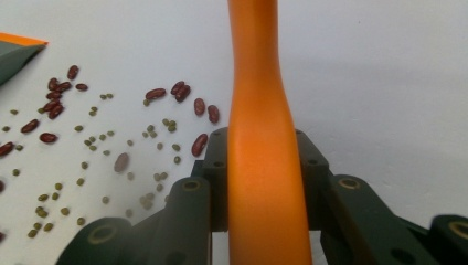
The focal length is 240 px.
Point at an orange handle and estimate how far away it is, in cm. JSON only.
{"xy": [268, 230], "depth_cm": 6.5}
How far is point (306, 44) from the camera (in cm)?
20.1
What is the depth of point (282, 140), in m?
0.079
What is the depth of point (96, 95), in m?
0.219
